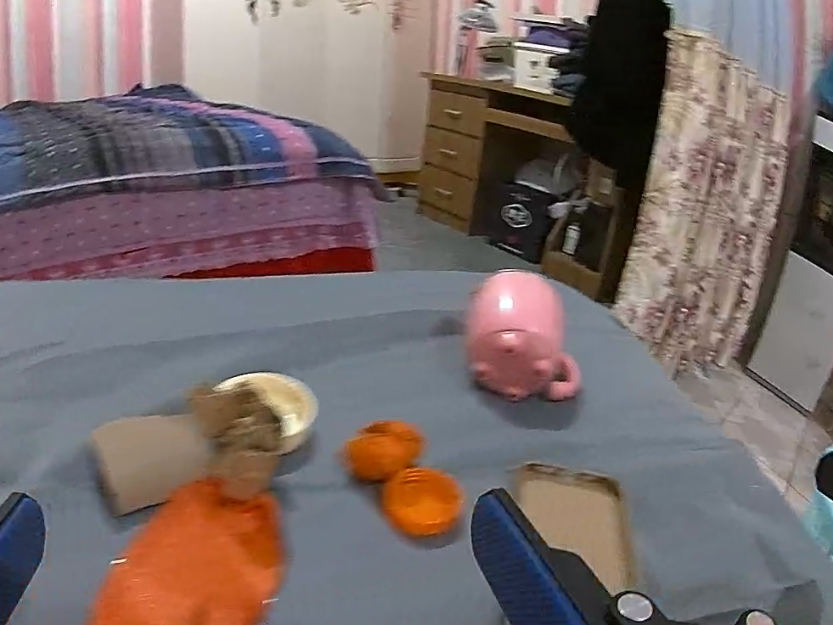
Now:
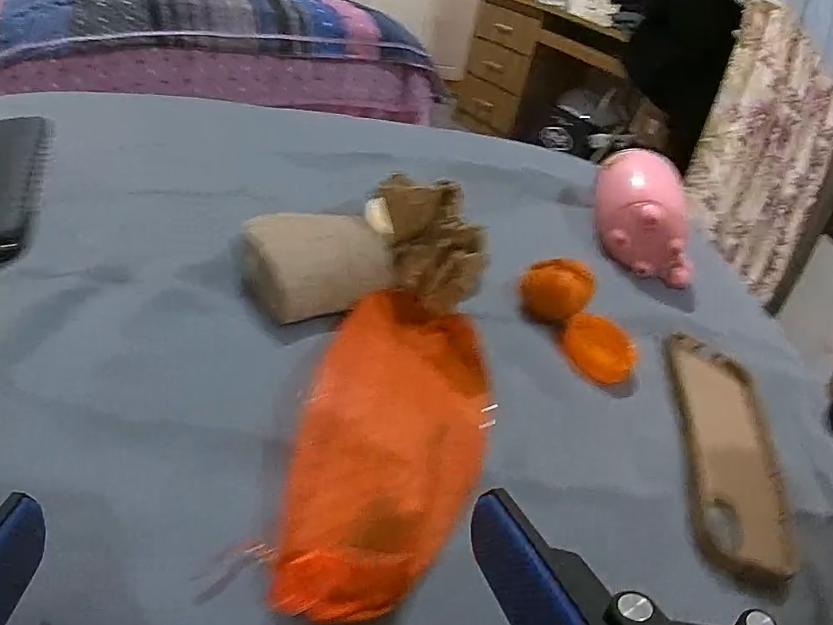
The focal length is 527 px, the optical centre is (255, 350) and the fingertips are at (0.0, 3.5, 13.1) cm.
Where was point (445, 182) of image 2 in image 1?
[244, 384]
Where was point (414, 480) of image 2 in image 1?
out of view
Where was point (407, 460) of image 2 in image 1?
out of view
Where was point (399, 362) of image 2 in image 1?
[195, 545]
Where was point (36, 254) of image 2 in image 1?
out of view
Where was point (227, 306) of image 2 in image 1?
[82, 500]
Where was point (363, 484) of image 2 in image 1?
out of view
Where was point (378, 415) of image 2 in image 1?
[156, 594]
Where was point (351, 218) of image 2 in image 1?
[180, 418]
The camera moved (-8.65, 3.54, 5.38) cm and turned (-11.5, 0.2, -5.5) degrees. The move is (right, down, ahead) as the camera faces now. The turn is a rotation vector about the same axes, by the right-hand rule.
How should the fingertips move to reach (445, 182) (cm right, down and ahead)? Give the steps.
In image 1: (244, 384)
Lens distortion: too large to triangulate
Depth by eye ~ 20.8 cm
Right of the camera ~ 8.2 cm
Down from the camera ~ -7.2 cm
From the fingertips = (right, down, depth) - fingertips = (8.2, -7.2, 20.8) - (0.0, 3.5, 13.1) = (8.2, -10.7, 7.7) cm
Between the fingers? no
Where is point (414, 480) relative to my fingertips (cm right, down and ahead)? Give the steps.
In image 1: out of view, so can't triangulate
Depth by eye ~ 14.0 cm
Right of the camera ~ 4.5 cm
Down from the camera ~ 3.6 cm
From the fingertips = (right, down, depth) - fingertips = (4.5, 3.6, 14.0) - (0.0, 3.5, 13.1) = (4.5, 0.1, 0.9) cm
Between the fingers? maybe
